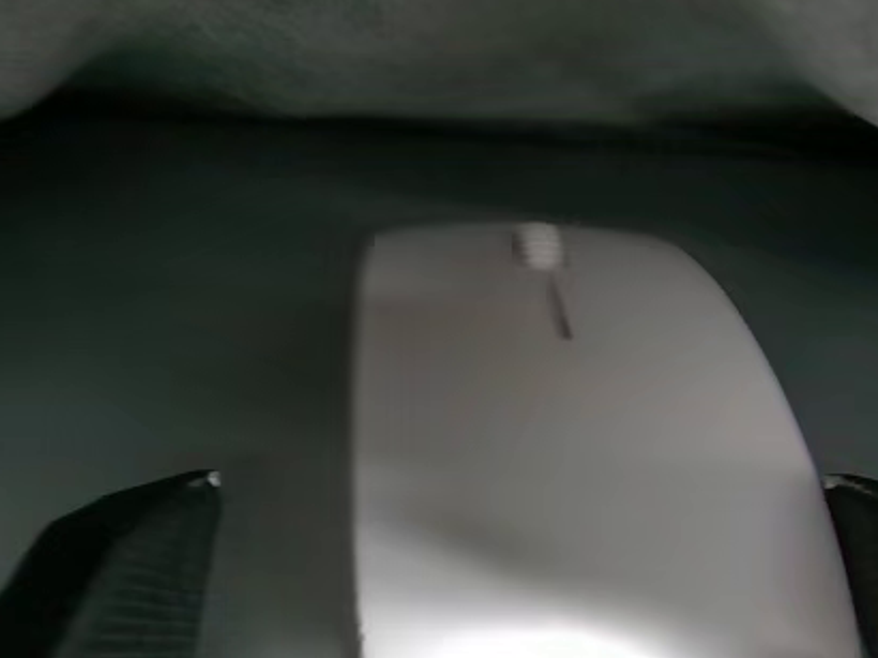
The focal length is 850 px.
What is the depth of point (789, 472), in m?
0.10
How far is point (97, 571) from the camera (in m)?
0.07
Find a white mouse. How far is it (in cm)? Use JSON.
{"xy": [607, 626], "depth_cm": 8.6}
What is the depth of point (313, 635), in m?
0.10
